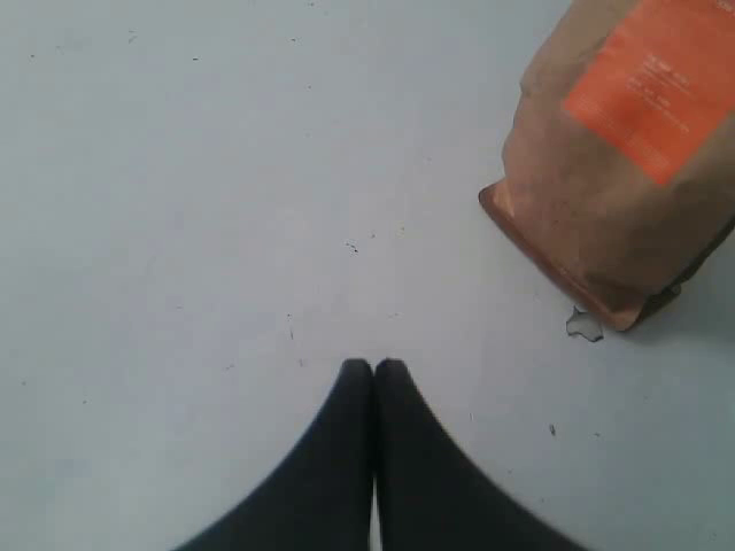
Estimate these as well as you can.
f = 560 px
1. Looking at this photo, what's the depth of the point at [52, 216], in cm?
33.4 centimeters
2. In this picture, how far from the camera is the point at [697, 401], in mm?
301 millimeters
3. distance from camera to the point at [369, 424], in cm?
9.1 centimeters
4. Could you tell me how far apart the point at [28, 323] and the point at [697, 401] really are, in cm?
35.0 centimeters
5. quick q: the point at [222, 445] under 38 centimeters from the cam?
yep
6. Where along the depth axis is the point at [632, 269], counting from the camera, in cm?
29.1 centimeters
